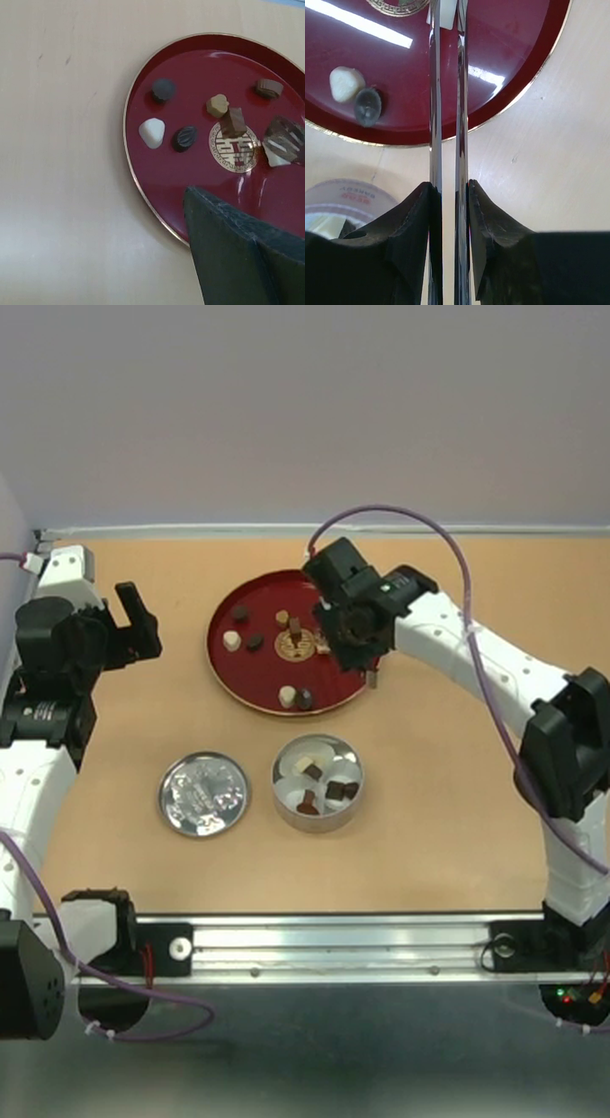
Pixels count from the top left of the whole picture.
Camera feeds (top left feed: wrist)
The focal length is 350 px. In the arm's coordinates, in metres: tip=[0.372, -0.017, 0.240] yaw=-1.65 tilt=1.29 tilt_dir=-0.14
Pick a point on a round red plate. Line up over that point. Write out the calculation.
Round red plate: at (295, 209)
Spot straight below the gripper: (50, 254)
Error right in the image ~ 0.292 m
Error up in the image ~ 0.057 m
Image right, in the arm's axes = (cos(yaw), sin(yaw)) = (cos(-1.65), sin(-1.65)) = (-0.079, -0.997)
Image up, in the arm's axes = (-sin(yaw), cos(yaw)) = (0.997, -0.079)
Move = error right * image right + error up * image up = 0.292 * (-0.079, -0.997) + 0.057 * (0.997, -0.079) = (0.034, -0.296) m
New position = tip + move = (0.372, -0.017) + (0.034, -0.296) = (0.406, -0.313) m
Distance to move = sqrt(0.034**2 + (-0.296)**2) = 0.298 m
Lined up already (within 0.02 m)? 0.298 >= 0.02, so no
